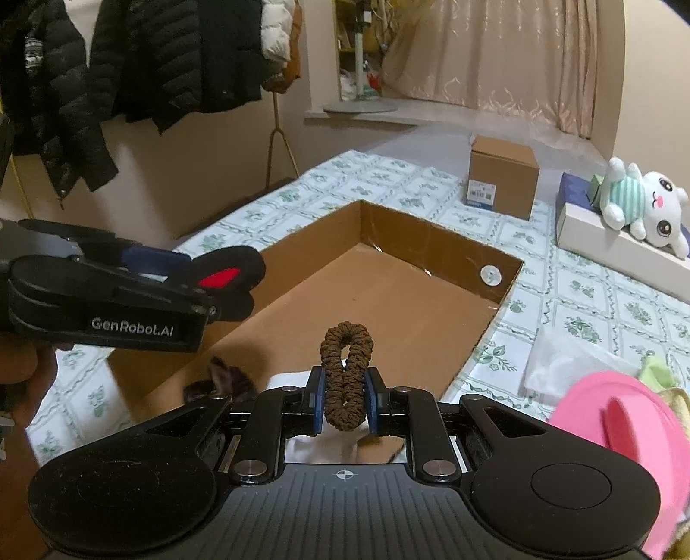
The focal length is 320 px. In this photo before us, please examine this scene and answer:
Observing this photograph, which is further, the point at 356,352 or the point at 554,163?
the point at 554,163

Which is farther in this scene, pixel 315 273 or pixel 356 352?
pixel 315 273

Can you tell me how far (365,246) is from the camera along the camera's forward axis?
1.392 ft

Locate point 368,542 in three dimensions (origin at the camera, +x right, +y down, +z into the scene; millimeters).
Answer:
(4, 37, 39)

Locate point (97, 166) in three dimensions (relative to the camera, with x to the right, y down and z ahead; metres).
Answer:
(-0.643, -0.344, 0.606)

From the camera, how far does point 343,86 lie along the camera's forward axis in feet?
5.266

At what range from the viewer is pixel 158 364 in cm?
25.6

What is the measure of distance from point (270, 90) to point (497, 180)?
895 mm

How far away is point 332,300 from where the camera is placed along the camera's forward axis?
0.348m

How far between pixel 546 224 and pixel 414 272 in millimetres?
314

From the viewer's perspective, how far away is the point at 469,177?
49.9cm

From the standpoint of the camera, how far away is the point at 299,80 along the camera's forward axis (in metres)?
1.397

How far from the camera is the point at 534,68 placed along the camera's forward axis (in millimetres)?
1292

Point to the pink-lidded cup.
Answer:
(621,414)

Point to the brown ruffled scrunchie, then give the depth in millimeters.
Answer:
(347,375), 138 millimeters

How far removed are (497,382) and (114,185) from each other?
139.3 cm

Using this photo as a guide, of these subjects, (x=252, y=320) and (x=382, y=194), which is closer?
(x=252, y=320)

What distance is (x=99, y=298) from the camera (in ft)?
0.287

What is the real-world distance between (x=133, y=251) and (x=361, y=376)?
6.66 inches
